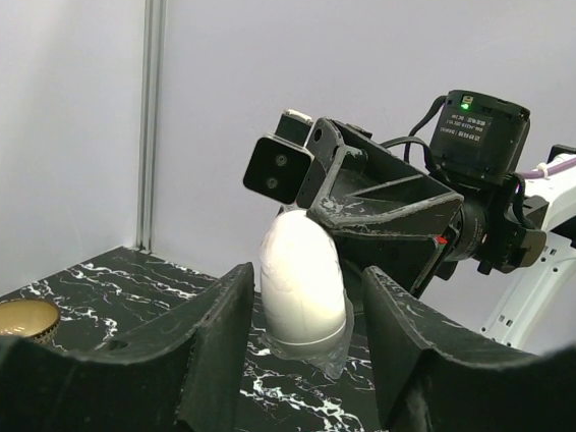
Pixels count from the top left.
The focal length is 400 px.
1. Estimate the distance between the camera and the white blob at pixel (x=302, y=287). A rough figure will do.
Close to 12 cm.
